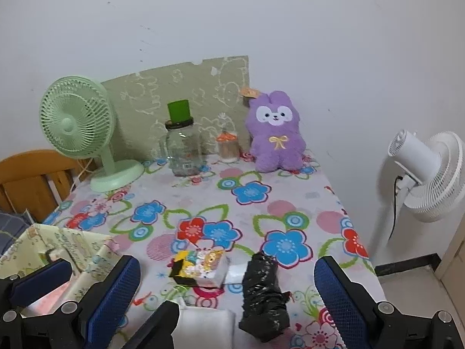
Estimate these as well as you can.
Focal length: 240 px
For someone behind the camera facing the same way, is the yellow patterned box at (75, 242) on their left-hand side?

Yes

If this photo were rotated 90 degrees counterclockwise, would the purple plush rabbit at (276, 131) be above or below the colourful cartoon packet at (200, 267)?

Above

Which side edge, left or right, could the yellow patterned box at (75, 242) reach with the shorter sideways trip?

Left

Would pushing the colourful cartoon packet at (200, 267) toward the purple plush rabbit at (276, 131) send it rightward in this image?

Yes

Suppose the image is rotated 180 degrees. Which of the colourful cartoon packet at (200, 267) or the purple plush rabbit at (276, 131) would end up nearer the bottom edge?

The purple plush rabbit

